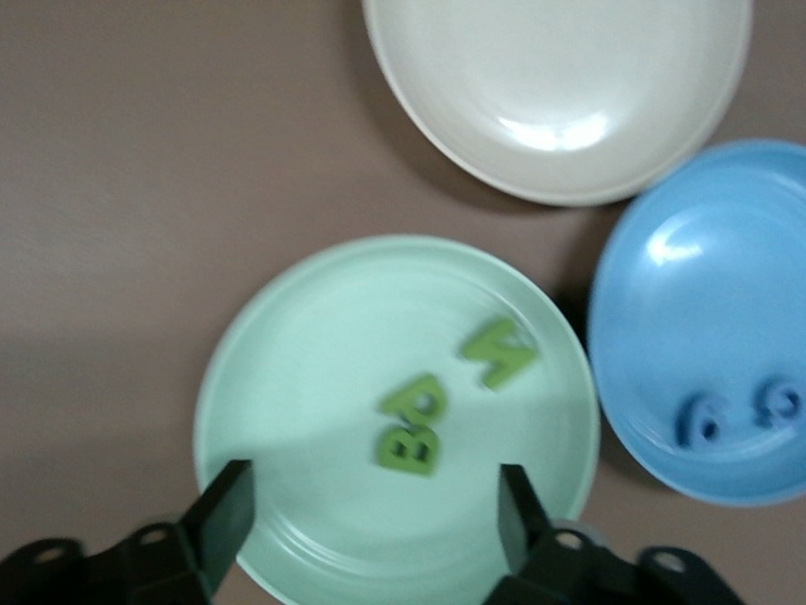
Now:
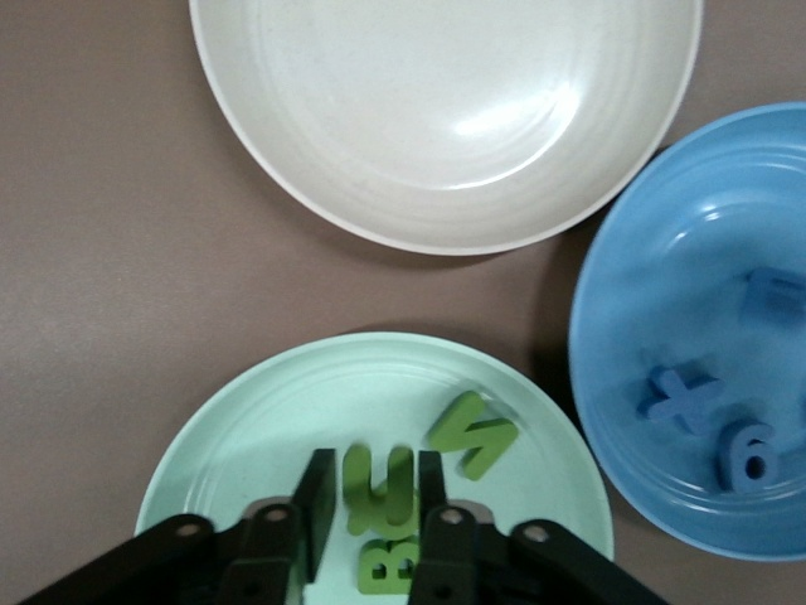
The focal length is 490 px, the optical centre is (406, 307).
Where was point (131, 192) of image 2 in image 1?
[259, 81]
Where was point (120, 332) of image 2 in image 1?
[219, 198]
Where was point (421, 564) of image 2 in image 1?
on the gripper
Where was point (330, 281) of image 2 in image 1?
[407, 199]
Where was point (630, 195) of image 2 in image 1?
[664, 187]
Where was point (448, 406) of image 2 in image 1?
[482, 325]
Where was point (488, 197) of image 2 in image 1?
[551, 159]
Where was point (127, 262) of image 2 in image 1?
[240, 140]
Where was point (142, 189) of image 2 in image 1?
[269, 82]
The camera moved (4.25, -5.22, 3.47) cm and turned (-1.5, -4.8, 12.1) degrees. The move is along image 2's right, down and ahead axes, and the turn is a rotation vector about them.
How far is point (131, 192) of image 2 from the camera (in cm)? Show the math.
Match in image 1: (259, 81)
Lens distortion: small
Corrected for the turn = (259, 81) rotated by (1.5, 4.8, -12.1) degrees = (257, 103)
Shift in x = 257 − 131 = 126 px
Pixels from centre = 257 − 406 = -149 px
Depth = (focal length × move right − pixels from centre × move ahead) / shift = (490 × 4.25 − (-149) × 3.47) / 126 = (2082.5 − (-517.03)) / 126 = 2599.53 / 126 = 20.6 cm
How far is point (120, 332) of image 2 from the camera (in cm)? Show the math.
Match in image 1: (219, 198)
Lens distortion: small
Corrected for the turn = (219, 198) rotated by (1.5, 4.8, -12.1) degrees = (244, 224)
Shift in x = 244 − 120 = 124 px
Pixels from centre = 244 − 406 = -162 px
Depth = (focal length × move right − pixels from centre × move ahead) / shift = (490 × 4.25 − (-162) × 3.47) / 124 = (2082.5 − (-562.14)) / 124 = 2644.64 / 124 = 21.3 cm
